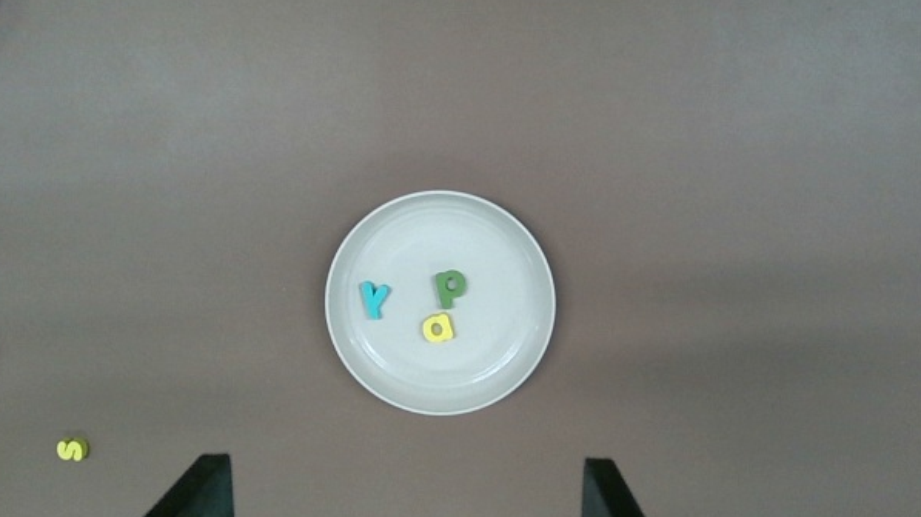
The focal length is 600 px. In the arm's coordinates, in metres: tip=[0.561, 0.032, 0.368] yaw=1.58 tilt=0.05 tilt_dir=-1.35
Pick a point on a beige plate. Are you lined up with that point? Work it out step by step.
Beige plate: at (441, 230)
Where the gripper would land: (456, 270)
Error right in the image ≈ -0.013 m
Error up in the image ≈ 0.036 m
Image right, in the arm's axes = (cos(yaw), sin(yaw)) = (cos(1.58), sin(1.58)) = (-0.009, 1.000)
Image up, in the arm's axes = (-sin(yaw), cos(yaw)) = (-1.000, -0.009)
Move = error right × image right + error up × image up = -0.013 × (-0.009, 1.000) + 0.036 × (-1.000, -0.009) = (-0.036, -0.013) m
Goal = tip + move = (0.561, 0.032) + (-0.036, -0.013) = (0.525, 0.019) m
Distance to move = √((-0.036)² + (-0.013)²) = 0.038 m
Lined up (within 0.02 m)? 0.038 ≥ 0.02, so no
